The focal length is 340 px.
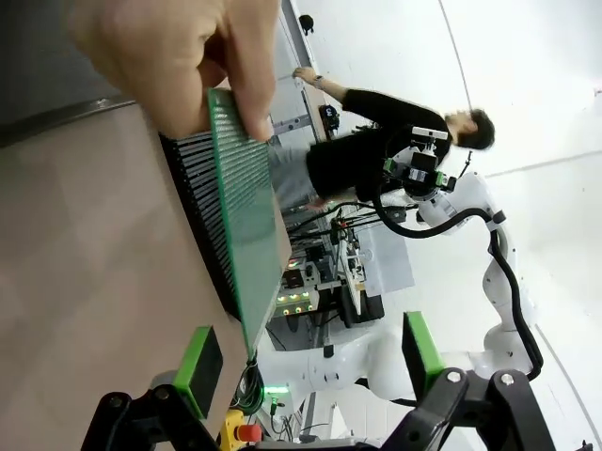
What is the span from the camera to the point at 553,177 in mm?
3702

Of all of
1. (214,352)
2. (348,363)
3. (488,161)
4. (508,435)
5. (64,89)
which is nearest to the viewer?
(508,435)

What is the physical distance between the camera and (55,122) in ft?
0.833

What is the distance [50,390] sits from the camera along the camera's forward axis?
195 mm

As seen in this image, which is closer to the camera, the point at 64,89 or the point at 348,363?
the point at 64,89

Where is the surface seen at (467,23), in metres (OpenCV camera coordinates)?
(2.000, -2.487, 3.226)

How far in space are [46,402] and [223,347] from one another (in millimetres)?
303

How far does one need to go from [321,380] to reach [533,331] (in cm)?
329.4

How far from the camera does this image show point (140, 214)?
365 mm

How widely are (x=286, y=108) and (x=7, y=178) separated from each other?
3.868 meters

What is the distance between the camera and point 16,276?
0.194 meters

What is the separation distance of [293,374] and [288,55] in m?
3.612

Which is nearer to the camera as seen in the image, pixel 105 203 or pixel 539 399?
pixel 105 203

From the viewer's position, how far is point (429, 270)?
14.867 ft

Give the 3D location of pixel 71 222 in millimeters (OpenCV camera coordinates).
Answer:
(-210, -7, 263)

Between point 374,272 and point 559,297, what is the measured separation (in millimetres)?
2600

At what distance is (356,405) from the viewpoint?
117.48 inches

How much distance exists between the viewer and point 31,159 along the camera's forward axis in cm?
22.3

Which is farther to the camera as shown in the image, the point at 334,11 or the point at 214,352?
the point at 334,11

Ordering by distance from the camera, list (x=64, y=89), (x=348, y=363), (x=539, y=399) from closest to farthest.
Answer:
1. (x=64, y=89)
2. (x=348, y=363)
3. (x=539, y=399)

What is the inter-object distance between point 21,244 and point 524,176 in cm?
485.9

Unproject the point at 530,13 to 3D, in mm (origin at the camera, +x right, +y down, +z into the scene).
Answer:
(2901, -2736, 2940)

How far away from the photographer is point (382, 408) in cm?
284.8
